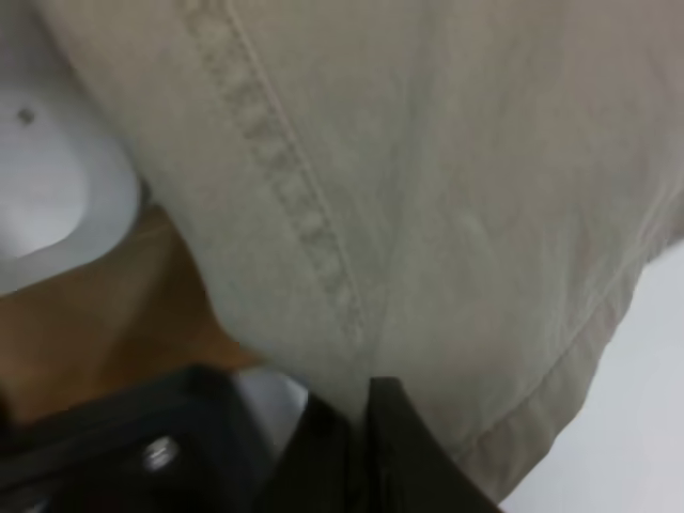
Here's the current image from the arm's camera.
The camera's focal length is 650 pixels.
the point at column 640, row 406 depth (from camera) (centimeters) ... 28.3
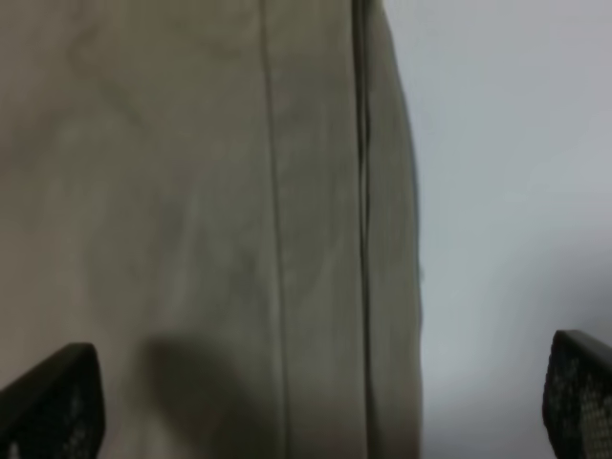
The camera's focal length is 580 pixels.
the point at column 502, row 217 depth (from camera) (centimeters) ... 16.0
